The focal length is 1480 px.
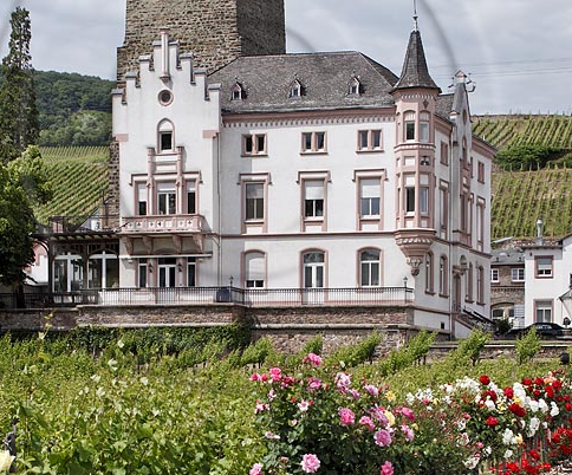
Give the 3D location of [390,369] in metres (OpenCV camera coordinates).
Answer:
(4.20, 5.28, 60.24)

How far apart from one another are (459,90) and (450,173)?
4.93m

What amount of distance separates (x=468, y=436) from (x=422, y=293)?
46.9 m

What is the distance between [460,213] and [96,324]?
794 inches

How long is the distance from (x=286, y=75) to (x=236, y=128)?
3889mm

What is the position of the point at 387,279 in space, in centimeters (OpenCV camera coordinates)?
(482, 199, 7125)

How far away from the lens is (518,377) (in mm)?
38389

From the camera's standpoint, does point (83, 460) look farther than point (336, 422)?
No

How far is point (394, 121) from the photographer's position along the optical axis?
7173cm

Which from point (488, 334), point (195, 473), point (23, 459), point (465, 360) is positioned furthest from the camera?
point (488, 334)

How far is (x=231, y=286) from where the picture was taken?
71980 millimetres

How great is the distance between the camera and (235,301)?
71.1 metres

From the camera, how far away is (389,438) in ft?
58.5

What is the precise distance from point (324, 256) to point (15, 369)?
1804 centimetres

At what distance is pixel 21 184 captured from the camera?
73.1 meters

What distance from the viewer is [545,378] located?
31513 mm

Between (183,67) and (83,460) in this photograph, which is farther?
(183,67)

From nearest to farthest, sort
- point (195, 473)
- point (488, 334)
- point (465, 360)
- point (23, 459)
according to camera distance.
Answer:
point (23, 459) < point (195, 473) < point (465, 360) < point (488, 334)

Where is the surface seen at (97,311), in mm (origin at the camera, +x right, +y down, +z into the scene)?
(-9021, 3529, 70985)

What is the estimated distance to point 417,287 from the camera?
70.8 m

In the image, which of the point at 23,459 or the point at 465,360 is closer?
the point at 23,459

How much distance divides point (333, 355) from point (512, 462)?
123 ft

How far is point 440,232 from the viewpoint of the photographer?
7324 cm
